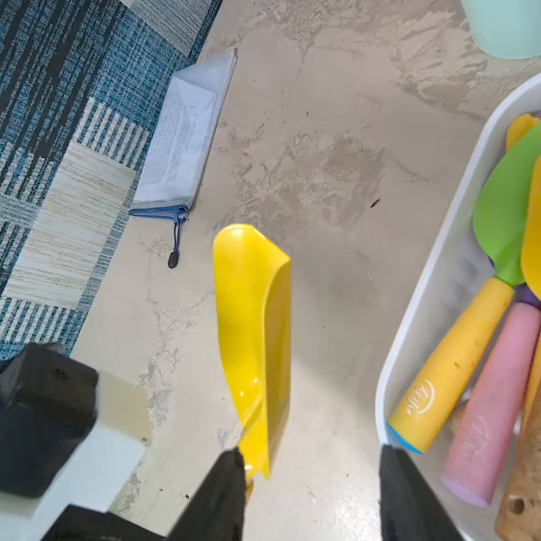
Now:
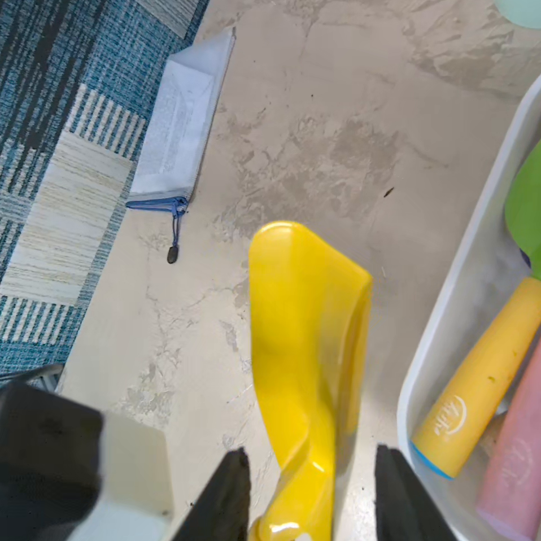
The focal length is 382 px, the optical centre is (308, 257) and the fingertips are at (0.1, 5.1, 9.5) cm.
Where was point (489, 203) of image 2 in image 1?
[457, 213]
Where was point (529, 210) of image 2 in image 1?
[493, 220]
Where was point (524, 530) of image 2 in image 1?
[480, 493]
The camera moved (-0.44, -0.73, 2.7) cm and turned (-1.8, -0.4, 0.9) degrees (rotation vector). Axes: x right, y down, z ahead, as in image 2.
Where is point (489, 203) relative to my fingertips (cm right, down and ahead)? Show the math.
Same point in image 1: (457, 213)
Lens distortion: small
Without the rotation = (457, 213) rotated by (1.8, 0.4, -0.9) degrees = (460, 198)
Shift in x = 460 − 489 = -29 px
Pixels from centre = 460 − 308 = 152 px
Depth = (focal length × move right − pixels from centre × move ahead) / shift = (382 × (-0.44) − 152 × 2.7) / (-29) = (-168.08 − 410.4) / (-29) = -578.48 / (-29) = 19.9 cm
Right of the camera ≈ 9.5 cm
Down from the camera ≈ -2.6 cm
From the fingertips = (right, down, depth) − fingertips = (9.5, -2.6, 19.9) − (0.1, 5.1, 9.5) = (9.4, -7.7, 10.4) cm
Would the fingertips close on that exact spot? no
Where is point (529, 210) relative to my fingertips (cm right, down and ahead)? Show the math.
Same point in image 1: (493, 220)
Lens distortion: small
Without the rotation = (493, 220) rotated by (1.8, 0.4, -0.9) degrees = (496, 205)
Shift in x = 496 − 529 = -33 px
Pixels from centre = 496 − 308 = 188 px
Depth = (focal length × move right − pixels from centre × move ahead) / shift = (382 × (-0.44) − 188 × 2.7) / (-33) = (-168.08 − 507.6) / (-33) = -675.68 / (-33) = 20.5 cm
Right of the camera = (x − centre x) × depth / focal length = (529 − 308) × 20.5 / 382 = 11.9 cm
Down from the camera = (y − centre y) × depth / focal length = (210 − 257) × 20.5 / 382 = -2.5 cm
From the fingertips = (right, down, depth) − fingertips = (11.9, -2.5, 20.5) − (0.1, 5.1, 9.5) = (11.8, -7.6, 11.0) cm
Would the fingertips close on that exact spot? no
